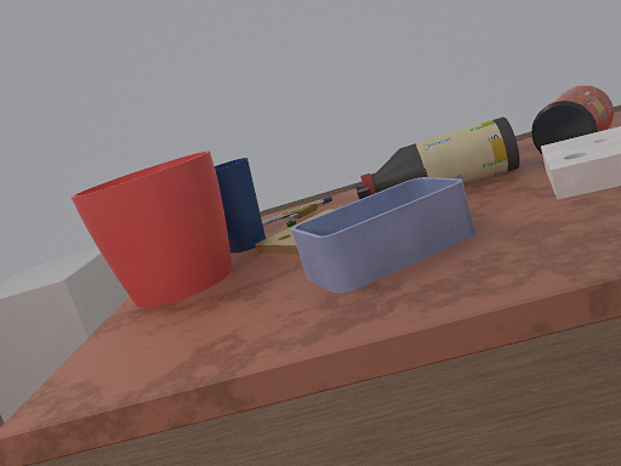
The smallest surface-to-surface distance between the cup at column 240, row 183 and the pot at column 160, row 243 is 0.009 m.
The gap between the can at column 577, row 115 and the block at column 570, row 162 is 0.005 m.
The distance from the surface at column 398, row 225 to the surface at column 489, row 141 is 0.267 m.
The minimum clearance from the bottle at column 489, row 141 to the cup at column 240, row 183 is 0.141 m.
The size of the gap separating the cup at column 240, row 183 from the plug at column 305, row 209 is 0.067 m.
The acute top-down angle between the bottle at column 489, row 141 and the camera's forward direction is 84 deg.
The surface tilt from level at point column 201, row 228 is 81 deg.
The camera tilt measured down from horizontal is 13 deg.
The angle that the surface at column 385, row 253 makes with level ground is 90 deg.
